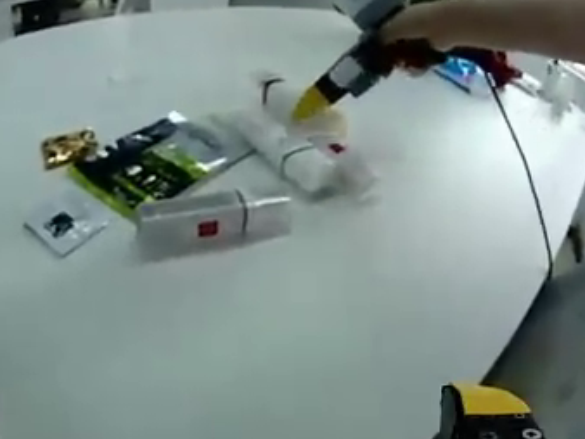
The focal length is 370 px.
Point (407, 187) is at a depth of 39.5 cm.
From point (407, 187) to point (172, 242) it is 26.0 cm.
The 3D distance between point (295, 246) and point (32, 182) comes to 26.1 cm.
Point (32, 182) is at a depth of 29.1 cm.
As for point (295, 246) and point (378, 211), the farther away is point (378, 211).
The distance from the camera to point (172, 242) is 26.9 cm.
